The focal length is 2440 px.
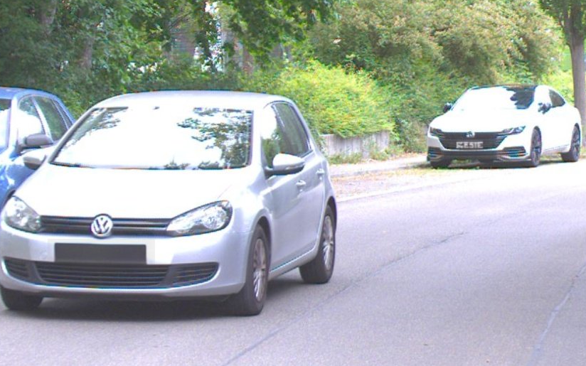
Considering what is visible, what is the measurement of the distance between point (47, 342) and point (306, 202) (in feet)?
9.95

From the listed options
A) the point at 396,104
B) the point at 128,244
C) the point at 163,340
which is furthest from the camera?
the point at 396,104

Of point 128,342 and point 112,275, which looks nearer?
point 128,342

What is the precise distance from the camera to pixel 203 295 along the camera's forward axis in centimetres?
1596

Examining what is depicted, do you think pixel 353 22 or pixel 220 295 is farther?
pixel 353 22

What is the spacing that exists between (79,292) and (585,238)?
931 cm

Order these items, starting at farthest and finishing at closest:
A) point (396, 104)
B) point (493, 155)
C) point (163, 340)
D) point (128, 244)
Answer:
point (396, 104) → point (493, 155) → point (128, 244) → point (163, 340)

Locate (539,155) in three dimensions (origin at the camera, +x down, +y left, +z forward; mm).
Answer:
(-456, -4132, 40780)

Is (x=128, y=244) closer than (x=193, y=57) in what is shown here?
Yes

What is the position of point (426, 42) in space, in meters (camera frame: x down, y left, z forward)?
(-2.77, -2.64, 48.19)

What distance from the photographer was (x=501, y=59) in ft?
169

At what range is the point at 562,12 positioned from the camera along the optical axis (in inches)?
2151

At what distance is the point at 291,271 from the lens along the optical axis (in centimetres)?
1673

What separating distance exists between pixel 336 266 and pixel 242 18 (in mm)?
25349

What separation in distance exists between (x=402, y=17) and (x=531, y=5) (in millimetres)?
7752

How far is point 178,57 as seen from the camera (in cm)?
4265

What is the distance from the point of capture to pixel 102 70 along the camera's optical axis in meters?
37.9

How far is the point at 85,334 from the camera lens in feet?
49.7

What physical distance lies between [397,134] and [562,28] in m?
11.7

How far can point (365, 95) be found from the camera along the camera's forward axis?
143 ft

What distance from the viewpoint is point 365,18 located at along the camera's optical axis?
48025mm

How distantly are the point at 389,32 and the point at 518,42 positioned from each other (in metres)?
4.01

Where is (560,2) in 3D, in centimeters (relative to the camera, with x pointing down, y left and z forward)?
(-359, -535, 4870)
